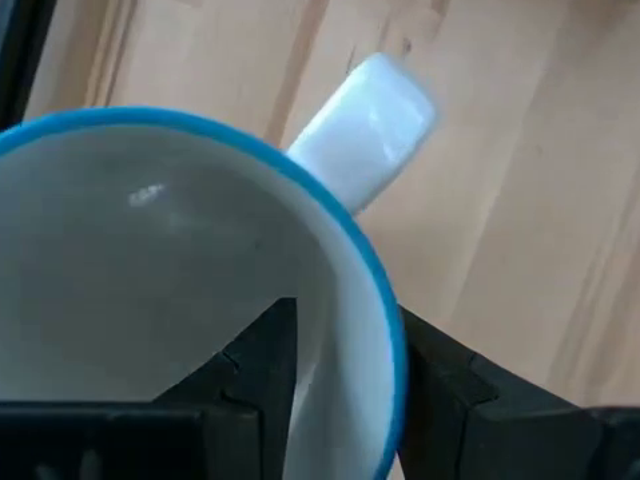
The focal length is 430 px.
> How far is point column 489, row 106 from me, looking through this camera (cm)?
17.1 cm
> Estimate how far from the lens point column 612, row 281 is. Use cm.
18.0 cm
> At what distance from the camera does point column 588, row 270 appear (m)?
0.179 m
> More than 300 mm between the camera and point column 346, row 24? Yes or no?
no
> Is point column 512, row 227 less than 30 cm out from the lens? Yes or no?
yes
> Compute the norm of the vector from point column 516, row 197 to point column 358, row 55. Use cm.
8.3 cm
